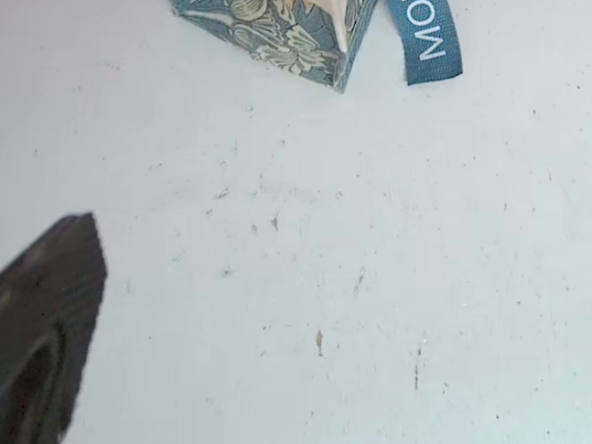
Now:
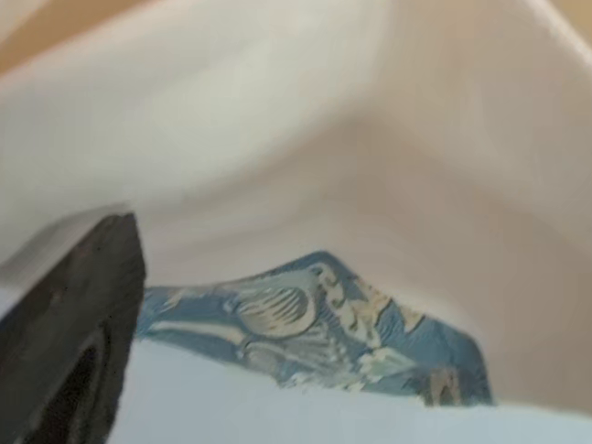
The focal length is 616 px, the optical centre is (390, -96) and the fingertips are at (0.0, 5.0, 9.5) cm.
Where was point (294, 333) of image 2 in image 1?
[256, 18]
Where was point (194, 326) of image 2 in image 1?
[208, 14]
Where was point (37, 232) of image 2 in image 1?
out of view
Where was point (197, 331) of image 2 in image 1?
[210, 18]
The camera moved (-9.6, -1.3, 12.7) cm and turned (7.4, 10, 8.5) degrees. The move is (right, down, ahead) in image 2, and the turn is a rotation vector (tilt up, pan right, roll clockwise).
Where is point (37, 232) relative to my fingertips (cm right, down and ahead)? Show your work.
In image 1: out of view, so can't triangulate
Estimated depth ≈ 8.2 cm
Right of the camera ≈ -4.7 cm
Down from the camera ≈ 4.1 cm
From the fingertips = (right, down, depth) − fingertips = (-4.7, 4.1, 8.2) − (0.0, 5.0, 9.5) = (-4.7, -0.9, -1.3) cm
Would closing now pinch that exact spot? maybe
